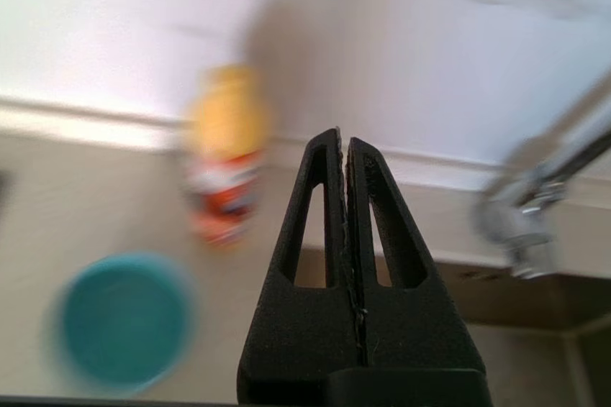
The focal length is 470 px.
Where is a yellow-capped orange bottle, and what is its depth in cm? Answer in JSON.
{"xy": [229, 129], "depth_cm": 30.9}
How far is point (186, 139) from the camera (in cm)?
51.5
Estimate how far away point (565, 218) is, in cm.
58.0
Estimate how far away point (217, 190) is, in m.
0.363
